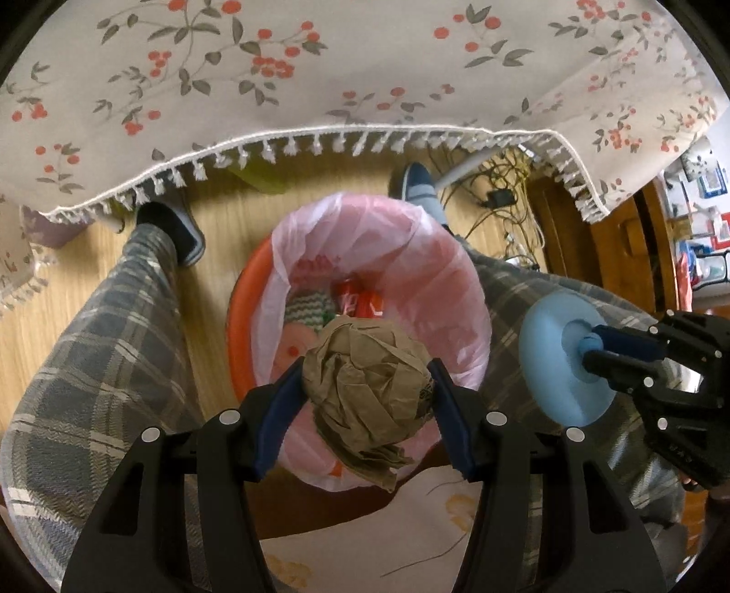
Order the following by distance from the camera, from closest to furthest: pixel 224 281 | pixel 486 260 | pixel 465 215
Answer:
pixel 486 260
pixel 224 281
pixel 465 215

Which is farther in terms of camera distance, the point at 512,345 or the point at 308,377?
the point at 512,345

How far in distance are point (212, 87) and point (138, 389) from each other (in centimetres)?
20.7

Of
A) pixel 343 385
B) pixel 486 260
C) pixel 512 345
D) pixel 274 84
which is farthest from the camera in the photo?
pixel 486 260

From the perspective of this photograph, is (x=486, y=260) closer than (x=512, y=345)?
No

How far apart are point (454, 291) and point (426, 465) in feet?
0.719

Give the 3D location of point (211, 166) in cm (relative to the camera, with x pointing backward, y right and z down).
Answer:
(-21.9, -14.4, -12.6)

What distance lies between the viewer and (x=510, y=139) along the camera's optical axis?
0.269m

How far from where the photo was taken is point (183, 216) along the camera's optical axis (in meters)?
0.423

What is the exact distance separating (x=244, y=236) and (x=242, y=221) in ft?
0.108

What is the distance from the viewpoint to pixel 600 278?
23.52 inches

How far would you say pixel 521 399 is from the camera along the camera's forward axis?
0.261m

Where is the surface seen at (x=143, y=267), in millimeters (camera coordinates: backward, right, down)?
(-262, -264, -38)

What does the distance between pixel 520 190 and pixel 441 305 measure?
0.693 metres

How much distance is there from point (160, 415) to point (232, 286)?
386mm

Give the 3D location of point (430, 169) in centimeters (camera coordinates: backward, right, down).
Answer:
(-63.6, 17.0, -32.1)

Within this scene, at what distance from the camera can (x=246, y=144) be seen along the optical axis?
0.205m

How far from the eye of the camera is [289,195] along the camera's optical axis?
546mm

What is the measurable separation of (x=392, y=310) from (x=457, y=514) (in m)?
0.350

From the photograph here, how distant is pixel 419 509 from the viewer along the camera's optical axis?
0.229 meters

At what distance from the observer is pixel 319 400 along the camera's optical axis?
94 mm

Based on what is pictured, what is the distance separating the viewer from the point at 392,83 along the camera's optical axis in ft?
0.524

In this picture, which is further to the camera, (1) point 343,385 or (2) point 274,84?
(2) point 274,84
